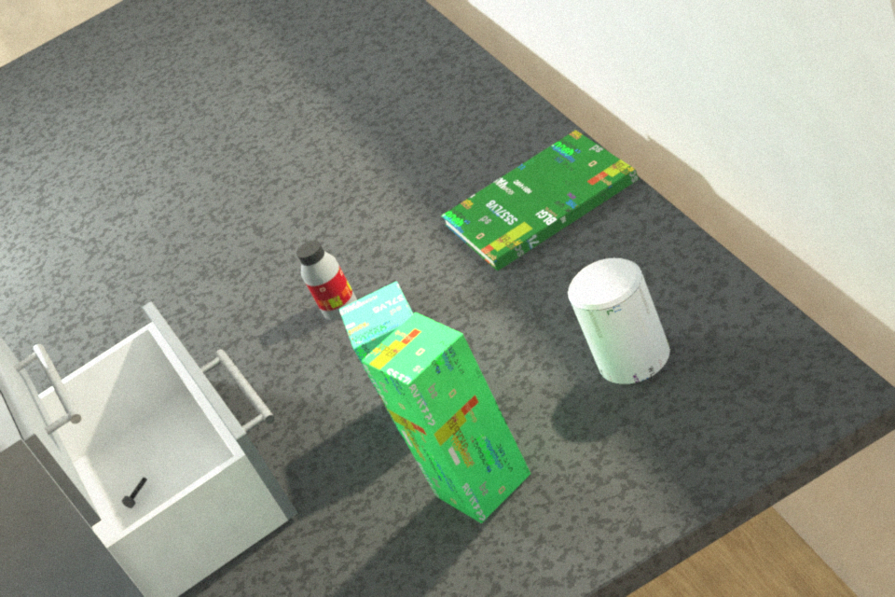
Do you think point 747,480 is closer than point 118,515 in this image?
Yes

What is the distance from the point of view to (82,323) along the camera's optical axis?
6.252ft

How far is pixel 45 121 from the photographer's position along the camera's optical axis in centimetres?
244.4

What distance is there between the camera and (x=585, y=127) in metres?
2.029

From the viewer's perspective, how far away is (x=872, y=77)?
3.785 ft

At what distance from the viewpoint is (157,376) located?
166.7 centimetres

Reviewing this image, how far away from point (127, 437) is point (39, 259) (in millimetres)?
519

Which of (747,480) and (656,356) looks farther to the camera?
(656,356)

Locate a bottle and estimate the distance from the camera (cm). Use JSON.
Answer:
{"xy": [324, 280], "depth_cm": 166.5}

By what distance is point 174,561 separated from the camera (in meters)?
1.416

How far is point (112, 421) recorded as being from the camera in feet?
5.460

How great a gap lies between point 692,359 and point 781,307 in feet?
0.345

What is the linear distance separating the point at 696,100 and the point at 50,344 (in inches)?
35.60

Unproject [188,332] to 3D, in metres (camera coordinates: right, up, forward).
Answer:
(-0.323, -0.042, 1.796)

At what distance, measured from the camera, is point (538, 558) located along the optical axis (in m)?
1.307

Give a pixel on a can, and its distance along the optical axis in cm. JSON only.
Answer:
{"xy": [619, 321], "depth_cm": 137.7}

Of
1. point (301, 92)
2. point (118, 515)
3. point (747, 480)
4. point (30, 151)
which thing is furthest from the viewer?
point (30, 151)

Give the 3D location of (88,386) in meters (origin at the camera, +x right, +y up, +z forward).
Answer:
(-0.407, -0.100, 1.631)

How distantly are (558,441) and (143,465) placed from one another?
0.495 m
